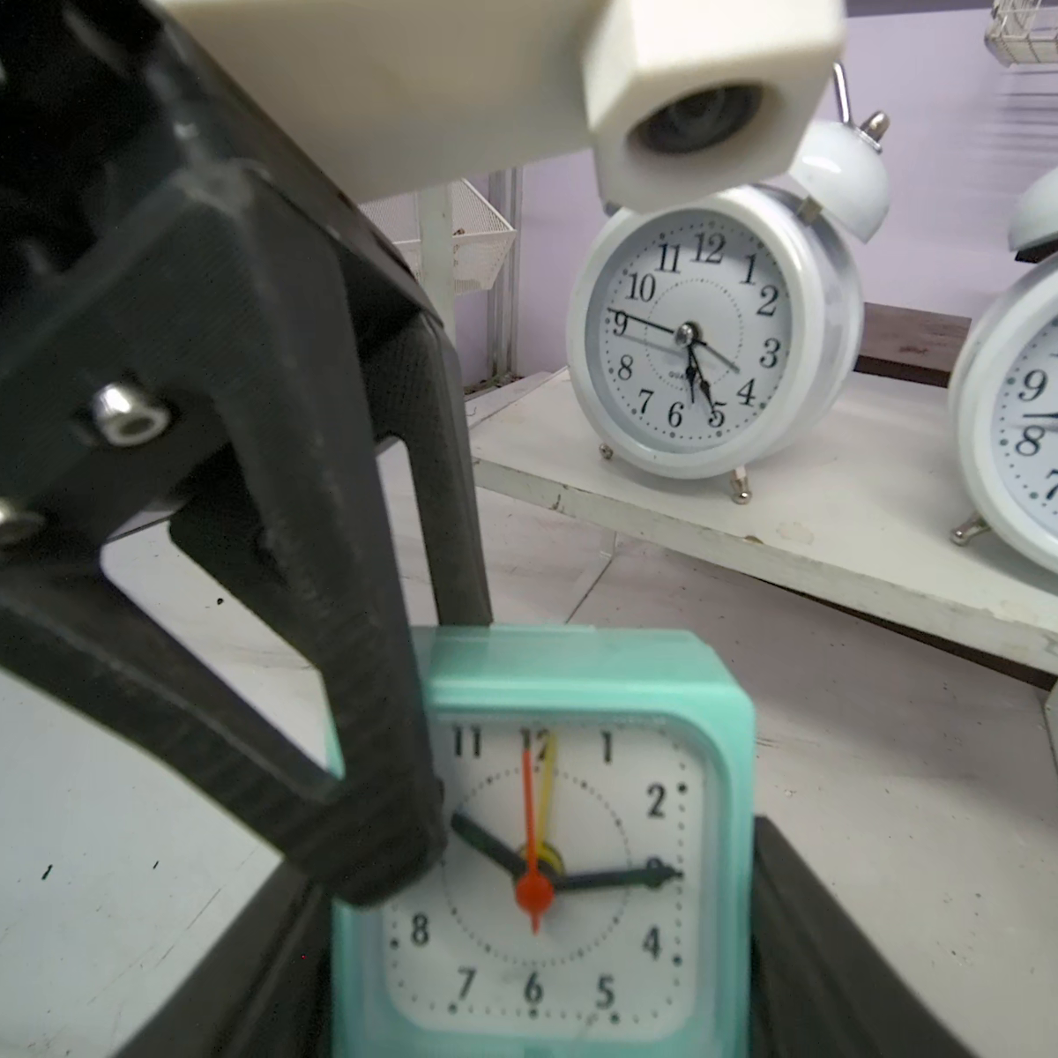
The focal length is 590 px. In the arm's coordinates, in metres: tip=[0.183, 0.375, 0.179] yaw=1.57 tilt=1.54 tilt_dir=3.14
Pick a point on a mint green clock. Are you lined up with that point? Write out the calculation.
Mint green clock: at (562, 942)
Going straight down, the gripper lands at: (535, 855)
Offset right in the picture ≈ 0.004 m
Offset up in the picture ≈ -0.016 m
Picture right, in the arm's axes = (cos(yaw), sin(yaw)) = (cos(1.57), sin(1.57)) = (0.001, 1.000)
Picture up, in the arm's axes = (-sin(yaw), cos(yaw)) = (-1.000, 0.001)
Move = offset right * picture right + offset up * picture up = 0.004 * (0.001, 1.000) + (-0.016) * (-1.000, 0.001) = (0.016, 0.004) m
Goal = tip + move = (0.183, 0.375) + (0.016, 0.004) = (0.199, 0.379) m
Distance to move = sqrt(0.016^2 + 0.004^2) = 0.016 m
Lined up (within 0.02 m)? 0.016 < 0.02, so yes
